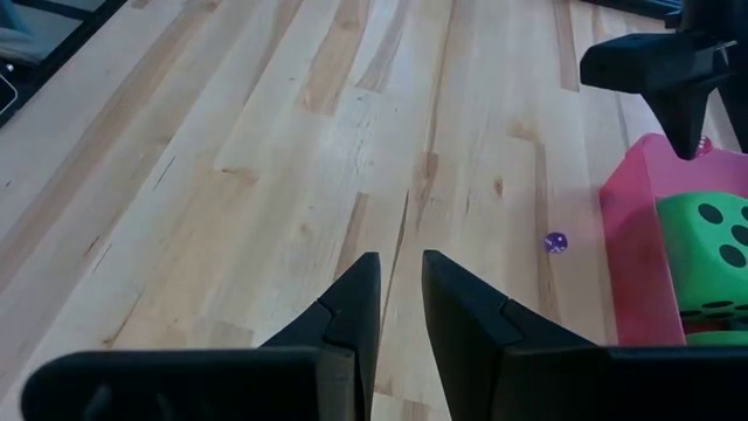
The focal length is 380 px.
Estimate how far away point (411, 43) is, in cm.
45.4
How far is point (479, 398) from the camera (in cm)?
6.6
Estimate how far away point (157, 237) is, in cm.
29.6
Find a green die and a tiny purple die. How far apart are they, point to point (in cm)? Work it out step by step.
Green die: at (703, 216), depth ≈ 26.4 cm
Tiny purple die: at (556, 243), depth ≈ 32.6 cm
Offset in the image plane ≈ 7.7 cm
Depth offset = 32.6 − 26.4 = 6.2 cm
Straight-line distance = √(offset in the image plane² + depth offset²) = √(7.7² + 6.2²) = 9.9 cm
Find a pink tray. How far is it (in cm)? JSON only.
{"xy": [629, 214], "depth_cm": 30.0}
